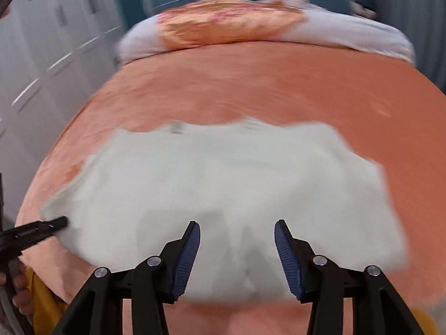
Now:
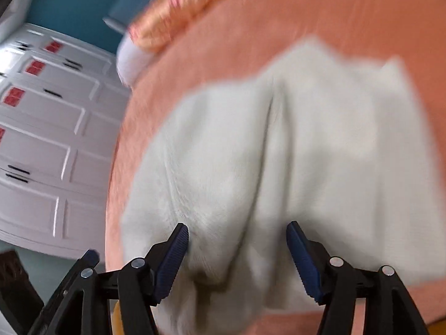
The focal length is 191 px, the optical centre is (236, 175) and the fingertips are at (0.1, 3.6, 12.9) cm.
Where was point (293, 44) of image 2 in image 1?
[313, 121]
